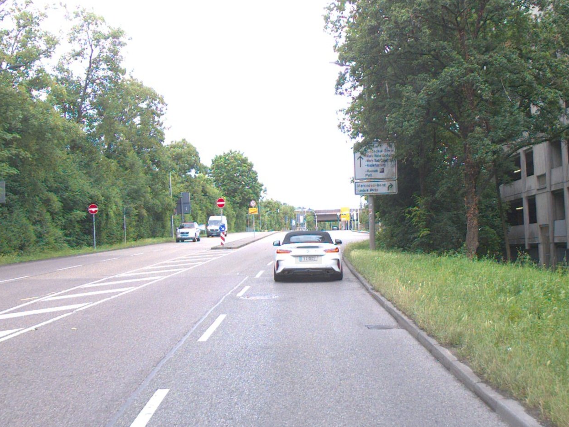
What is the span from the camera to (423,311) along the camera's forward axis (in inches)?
405

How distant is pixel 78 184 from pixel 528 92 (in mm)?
32810

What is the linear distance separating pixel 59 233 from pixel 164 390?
3651 centimetres

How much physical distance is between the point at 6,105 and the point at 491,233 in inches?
1100

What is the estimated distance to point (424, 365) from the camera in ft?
26.0

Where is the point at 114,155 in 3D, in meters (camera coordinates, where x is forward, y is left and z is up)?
(65.79, 15.10, 4.88)

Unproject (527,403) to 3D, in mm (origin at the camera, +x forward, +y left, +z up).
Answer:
(5739, -1909, -1417)

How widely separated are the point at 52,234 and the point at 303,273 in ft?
83.9

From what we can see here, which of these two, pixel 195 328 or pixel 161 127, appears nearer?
pixel 195 328

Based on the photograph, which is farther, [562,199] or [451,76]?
[562,199]

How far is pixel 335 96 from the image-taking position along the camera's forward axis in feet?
89.0

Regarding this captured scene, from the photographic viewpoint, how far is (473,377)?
704 cm

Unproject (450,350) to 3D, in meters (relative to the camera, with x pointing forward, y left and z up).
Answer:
(8.17, -1.84, -1.46)

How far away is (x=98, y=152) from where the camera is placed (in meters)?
55.7

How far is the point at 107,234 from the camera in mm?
51921

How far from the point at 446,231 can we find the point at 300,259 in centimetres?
1669

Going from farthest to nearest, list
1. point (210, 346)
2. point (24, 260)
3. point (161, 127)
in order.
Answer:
point (161, 127)
point (24, 260)
point (210, 346)

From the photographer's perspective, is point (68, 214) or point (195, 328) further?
point (68, 214)

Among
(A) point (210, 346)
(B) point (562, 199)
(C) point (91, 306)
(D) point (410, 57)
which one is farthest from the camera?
(B) point (562, 199)

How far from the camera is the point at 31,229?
37342 millimetres

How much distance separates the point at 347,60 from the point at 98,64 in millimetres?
35760

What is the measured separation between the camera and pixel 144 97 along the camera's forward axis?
212ft

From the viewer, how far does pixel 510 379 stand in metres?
6.35
